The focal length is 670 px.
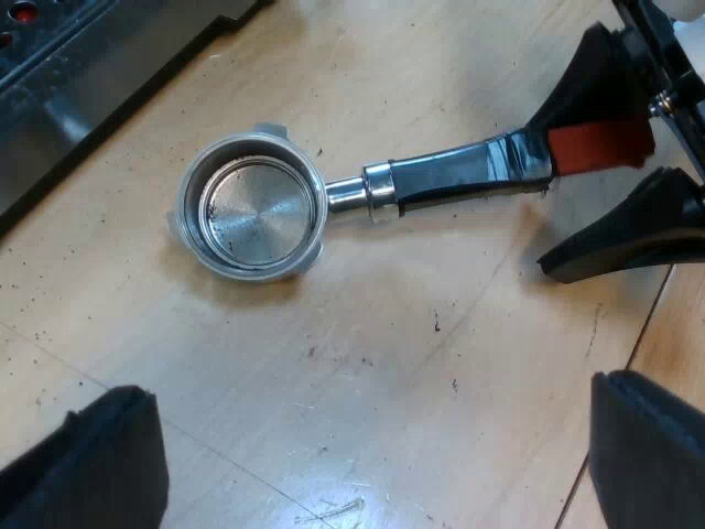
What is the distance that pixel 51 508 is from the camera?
0.079 m

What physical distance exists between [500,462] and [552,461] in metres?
0.023

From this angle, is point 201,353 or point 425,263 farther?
point 425,263

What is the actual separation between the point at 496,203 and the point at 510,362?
3.32 inches

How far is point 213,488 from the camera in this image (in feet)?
0.830

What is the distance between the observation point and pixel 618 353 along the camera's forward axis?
308 millimetres

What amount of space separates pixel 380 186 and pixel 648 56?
0.378ft

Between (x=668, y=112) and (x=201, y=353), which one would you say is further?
(x=201, y=353)

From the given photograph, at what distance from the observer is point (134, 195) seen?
0.303m

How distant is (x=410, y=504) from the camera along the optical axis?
26.3 centimetres

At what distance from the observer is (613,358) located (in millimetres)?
307

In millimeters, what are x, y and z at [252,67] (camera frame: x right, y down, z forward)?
(-56, -111, 348)

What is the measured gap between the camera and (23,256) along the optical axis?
0.281 metres

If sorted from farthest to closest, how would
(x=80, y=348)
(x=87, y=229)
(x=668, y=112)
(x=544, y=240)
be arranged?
1. (x=544, y=240)
2. (x=87, y=229)
3. (x=80, y=348)
4. (x=668, y=112)

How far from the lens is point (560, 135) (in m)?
0.292

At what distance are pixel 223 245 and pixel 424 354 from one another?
0.328 ft

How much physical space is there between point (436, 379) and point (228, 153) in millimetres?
132

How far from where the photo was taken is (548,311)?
1.025 feet

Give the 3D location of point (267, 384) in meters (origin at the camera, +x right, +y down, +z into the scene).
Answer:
(-0.039, 0.042, 0.274)

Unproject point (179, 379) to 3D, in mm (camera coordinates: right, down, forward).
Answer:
(-73, 40, 269)

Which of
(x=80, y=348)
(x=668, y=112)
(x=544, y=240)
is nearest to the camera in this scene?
(x=668, y=112)

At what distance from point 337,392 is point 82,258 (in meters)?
0.122

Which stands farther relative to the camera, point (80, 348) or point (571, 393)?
point (571, 393)
